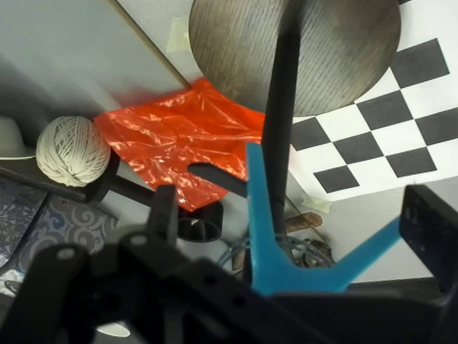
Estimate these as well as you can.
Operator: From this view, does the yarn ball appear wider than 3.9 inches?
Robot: no
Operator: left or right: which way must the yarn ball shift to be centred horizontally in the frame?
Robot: right
